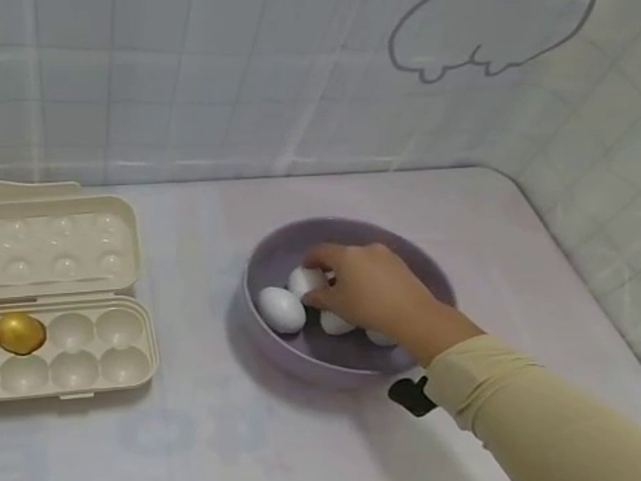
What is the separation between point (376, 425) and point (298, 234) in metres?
0.222

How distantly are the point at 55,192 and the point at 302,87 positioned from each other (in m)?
0.293

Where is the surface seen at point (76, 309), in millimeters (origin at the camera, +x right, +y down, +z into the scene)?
(-235, 74, 579)

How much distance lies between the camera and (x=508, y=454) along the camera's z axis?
465 mm

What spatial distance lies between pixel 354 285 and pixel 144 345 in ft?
0.682

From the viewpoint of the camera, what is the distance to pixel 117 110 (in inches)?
26.18

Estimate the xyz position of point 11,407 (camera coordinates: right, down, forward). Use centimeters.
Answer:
(-28.5, 17.4, 53.0)

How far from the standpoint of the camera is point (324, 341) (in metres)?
0.668

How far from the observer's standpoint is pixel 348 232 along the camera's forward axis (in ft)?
2.252

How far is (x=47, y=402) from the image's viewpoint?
543 mm

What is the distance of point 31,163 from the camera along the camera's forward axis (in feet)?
2.276

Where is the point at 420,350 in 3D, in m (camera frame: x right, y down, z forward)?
(0.081, 0.103, 0.563)

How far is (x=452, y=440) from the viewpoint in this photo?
2.069 feet

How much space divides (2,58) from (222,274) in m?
0.343

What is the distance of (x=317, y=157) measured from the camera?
835 mm

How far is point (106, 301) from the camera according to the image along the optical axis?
0.588m

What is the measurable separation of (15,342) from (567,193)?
25.63 inches
